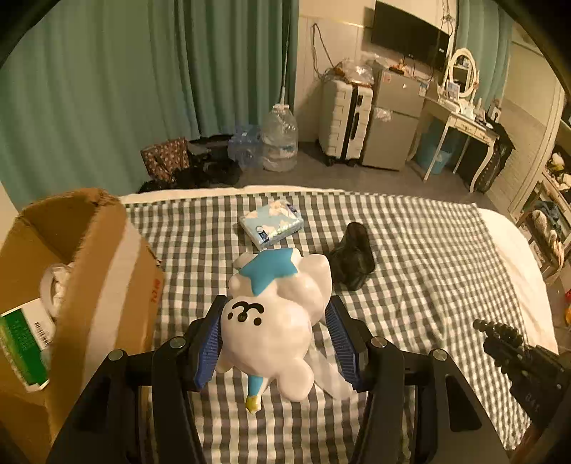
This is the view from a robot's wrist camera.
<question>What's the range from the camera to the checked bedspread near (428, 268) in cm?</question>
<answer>around 26.5 centimetres</answer>
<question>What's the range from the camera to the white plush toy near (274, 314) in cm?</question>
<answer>around 8.5 centimetres</answer>
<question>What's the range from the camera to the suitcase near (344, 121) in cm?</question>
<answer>around 123.2 centimetres</answer>
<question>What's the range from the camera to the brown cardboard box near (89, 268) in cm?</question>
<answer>around 11.1 centimetres</answer>
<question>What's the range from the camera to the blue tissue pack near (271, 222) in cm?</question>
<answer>around 28.0 centimetres</answer>
